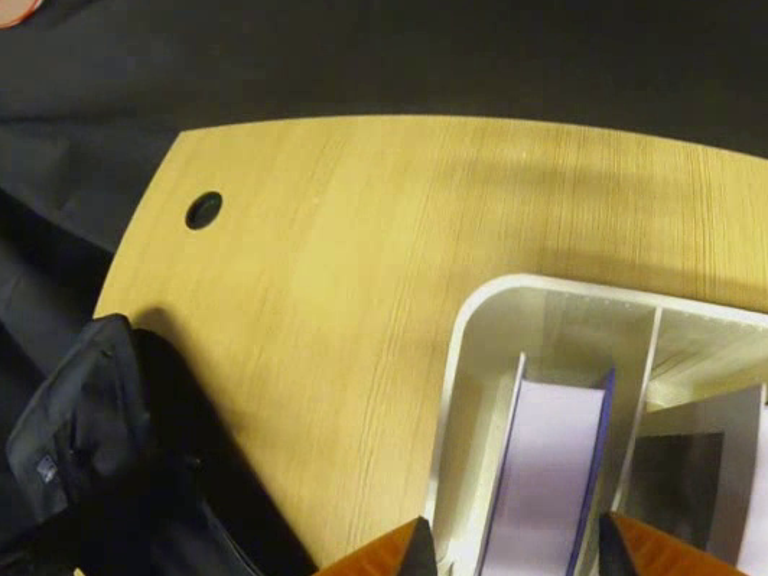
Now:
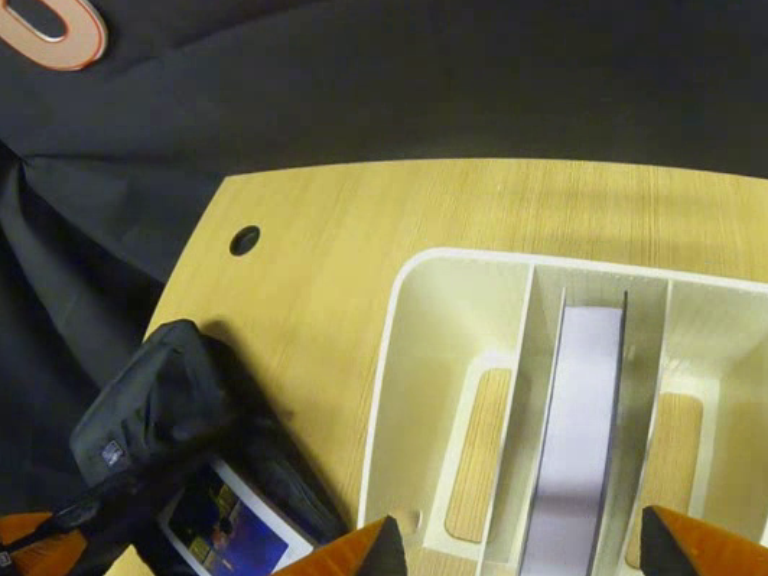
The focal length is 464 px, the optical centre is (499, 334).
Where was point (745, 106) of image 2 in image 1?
out of view
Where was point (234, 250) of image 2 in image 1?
[191, 222]
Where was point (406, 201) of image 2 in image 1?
[405, 167]
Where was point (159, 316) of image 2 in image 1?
[105, 298]
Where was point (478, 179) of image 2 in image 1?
[496, 146]
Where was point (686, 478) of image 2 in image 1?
hidden
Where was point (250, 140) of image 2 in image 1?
[215, 90]
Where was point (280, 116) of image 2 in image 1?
[256, 59]
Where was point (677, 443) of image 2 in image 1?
hidden
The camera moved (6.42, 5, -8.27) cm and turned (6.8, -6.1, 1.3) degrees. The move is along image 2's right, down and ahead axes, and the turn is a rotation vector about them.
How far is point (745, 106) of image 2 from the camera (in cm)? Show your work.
In image 1: out of view, so can't triangulate
Estimated depth ≈ 32.2 cm
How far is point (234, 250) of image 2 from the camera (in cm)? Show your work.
In image 1: (191, 222)
Lens distortion: too large to triangulate
Estimated depth ≈ 59.1 cm
